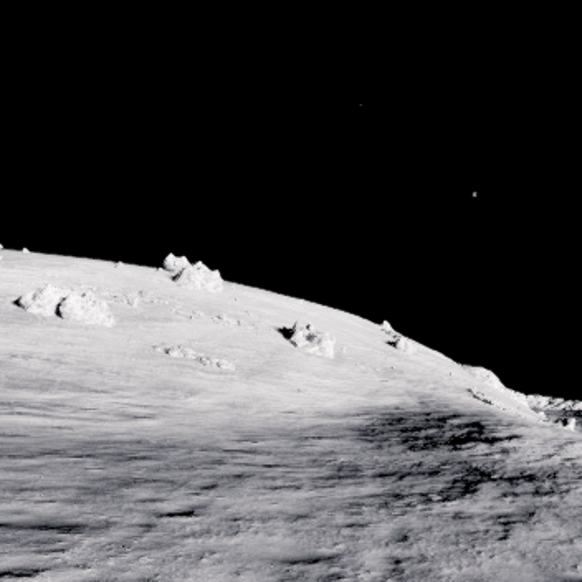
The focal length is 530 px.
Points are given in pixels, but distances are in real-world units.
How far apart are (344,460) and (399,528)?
8.19m

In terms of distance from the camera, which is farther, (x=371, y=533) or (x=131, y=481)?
(x=131, y=481)

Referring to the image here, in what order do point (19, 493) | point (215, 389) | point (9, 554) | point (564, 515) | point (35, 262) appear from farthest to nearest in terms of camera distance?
point (35, 262) > point (215, 389) > point (564, 515) > point (19, 493) > point (9, 554)

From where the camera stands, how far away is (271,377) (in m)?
44.4

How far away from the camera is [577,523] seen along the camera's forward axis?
35.1 feet

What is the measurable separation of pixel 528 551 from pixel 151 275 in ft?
231

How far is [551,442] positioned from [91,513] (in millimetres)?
22599

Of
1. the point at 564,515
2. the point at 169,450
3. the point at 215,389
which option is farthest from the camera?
the point at 215,389

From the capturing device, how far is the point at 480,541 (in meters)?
9.16

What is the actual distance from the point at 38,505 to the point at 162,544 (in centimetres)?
295

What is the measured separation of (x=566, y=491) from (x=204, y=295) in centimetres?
6143

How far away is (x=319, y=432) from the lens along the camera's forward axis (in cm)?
2653

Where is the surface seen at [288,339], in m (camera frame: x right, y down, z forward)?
(0.05, 6.06, 61.77)

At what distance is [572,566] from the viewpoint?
7953 mm

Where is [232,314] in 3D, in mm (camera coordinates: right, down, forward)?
(-6730, 3451, 66505)

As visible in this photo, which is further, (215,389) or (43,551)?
(215,389)

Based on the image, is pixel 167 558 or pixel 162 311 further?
pixel 162 311

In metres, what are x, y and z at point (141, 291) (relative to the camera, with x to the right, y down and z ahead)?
(-16.56, 0.70, 63.96)

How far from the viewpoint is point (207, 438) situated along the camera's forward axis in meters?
20.6

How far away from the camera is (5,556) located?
23.3 feet

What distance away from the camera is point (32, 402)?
82.1 feet

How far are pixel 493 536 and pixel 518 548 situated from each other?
2.35ft

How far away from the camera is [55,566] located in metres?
6.89
